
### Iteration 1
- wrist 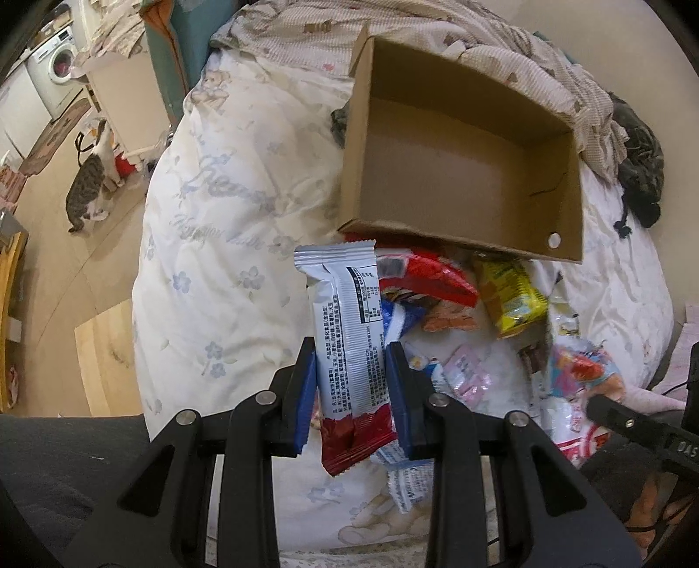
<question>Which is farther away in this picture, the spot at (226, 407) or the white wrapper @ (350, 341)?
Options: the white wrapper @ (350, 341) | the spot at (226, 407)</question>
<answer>the spot at (226, 407)</answer>
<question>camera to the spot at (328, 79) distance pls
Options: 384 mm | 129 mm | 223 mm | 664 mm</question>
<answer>384 mm</answer>

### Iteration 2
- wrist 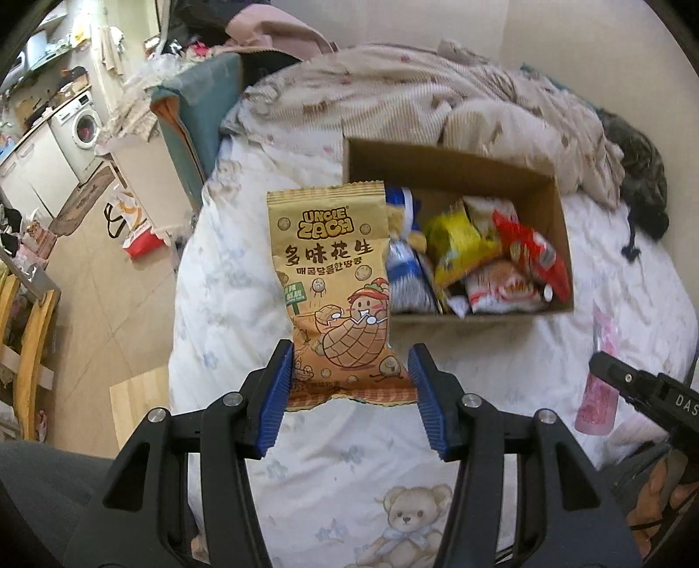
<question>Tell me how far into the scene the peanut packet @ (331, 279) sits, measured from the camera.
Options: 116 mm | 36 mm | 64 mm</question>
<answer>116 mm</answer>
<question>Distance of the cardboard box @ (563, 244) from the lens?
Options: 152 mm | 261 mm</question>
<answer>261 mm</answer>
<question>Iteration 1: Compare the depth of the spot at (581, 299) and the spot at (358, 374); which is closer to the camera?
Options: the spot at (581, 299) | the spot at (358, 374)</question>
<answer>the spot at (358, 374)</answer>
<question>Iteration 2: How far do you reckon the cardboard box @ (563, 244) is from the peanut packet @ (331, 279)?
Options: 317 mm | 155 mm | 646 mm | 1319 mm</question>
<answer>317 mm</answer>
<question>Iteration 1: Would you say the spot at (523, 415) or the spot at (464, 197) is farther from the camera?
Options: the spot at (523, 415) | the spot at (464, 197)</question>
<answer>the spot at (464, 197)</answer>
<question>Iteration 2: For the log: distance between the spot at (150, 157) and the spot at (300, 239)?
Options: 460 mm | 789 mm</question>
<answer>789 mm</answer>
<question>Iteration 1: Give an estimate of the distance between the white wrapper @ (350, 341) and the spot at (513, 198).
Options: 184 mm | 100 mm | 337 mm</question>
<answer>337 mm</answer>
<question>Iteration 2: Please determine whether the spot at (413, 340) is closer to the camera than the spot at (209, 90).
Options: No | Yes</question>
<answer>Yes</answer>
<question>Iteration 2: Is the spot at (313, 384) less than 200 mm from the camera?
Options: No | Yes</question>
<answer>Yes</answer>
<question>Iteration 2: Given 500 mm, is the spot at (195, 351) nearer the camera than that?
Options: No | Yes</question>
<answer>Yes</answer>
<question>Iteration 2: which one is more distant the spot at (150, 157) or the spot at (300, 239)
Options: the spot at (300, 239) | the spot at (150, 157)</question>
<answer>the spot at (150, 157)</answer>
